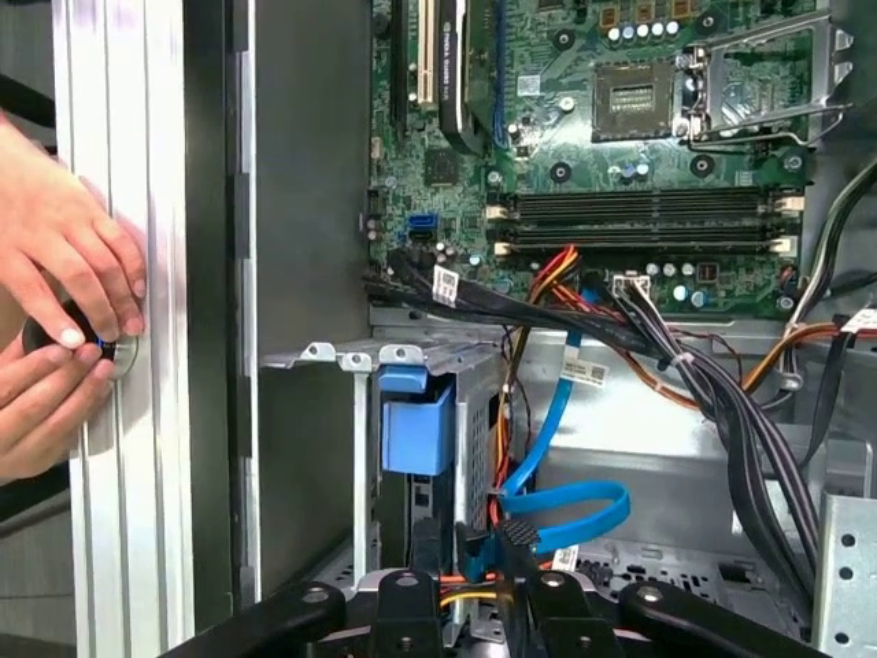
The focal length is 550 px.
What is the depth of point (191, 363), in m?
0.21
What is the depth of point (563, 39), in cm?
30.8
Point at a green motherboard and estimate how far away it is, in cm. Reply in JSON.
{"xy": [580, 158], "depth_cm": 31.0}
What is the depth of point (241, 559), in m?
0.21
